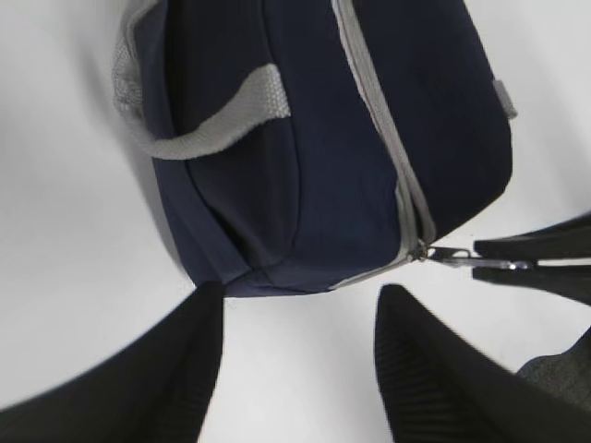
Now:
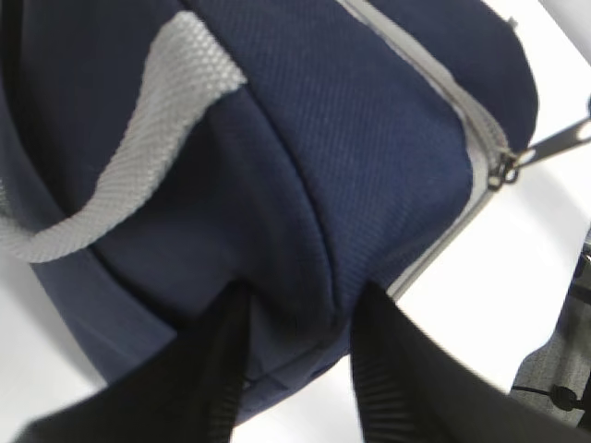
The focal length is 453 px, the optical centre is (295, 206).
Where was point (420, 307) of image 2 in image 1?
[444, 281]
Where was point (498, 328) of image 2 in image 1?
[512, 324]
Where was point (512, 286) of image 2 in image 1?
[539, 295]
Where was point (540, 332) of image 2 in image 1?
[553, 344]
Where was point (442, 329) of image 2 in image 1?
[458, 306]
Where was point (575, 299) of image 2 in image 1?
out of view
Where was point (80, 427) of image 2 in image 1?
on the gripper
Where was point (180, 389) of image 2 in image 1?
on the gripper
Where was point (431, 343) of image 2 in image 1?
on the gripper
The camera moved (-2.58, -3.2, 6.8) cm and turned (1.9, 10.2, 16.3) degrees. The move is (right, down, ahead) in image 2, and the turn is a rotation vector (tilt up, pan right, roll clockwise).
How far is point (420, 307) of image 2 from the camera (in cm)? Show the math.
Match in image 1: (444, 281)
Lens distortion: small
With the camera's turn undone = (444, 281) rotated by (-1.9, -10.2, -16.3) degrees = (376, 261)
Disparity in y = 261 − 307 = -46 px
Pixels from centre = 261 − 206 = 55 px
Depth = (focal length × move down − pixels from centre × move ahead) ÷ disparity = (453 × (-3.2) − 55 × 6.8) ÷ (-46) = (-1449.6 − 374) ÷ (-46) = -1823.6 ÷ (-46) = 39.6 cm
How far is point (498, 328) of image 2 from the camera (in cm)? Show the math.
Match in image 1: (512, 324)
Lens distortion: small
With the camera's turn undone = (512, 324) rotated by (-1.9, -10.2, -16.3) degrees = (446, 280)
Disparity in x = 446 − 498 = -52 px
Pixels from centre = 446 − 295 = 151 px
Depth = (focal length × move right − pixels from centre × move ahead) ÷ disparity = (453 × (-2.58) − 151 × 6.8) ÷ (-52) = (-1168.74 − 1026.8) ÷ (-52) = -2195.54 ÷ (-52) = 42.2 cm
